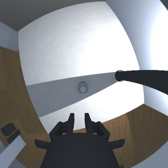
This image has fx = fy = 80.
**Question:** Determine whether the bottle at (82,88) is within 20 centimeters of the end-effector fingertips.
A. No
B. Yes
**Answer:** A

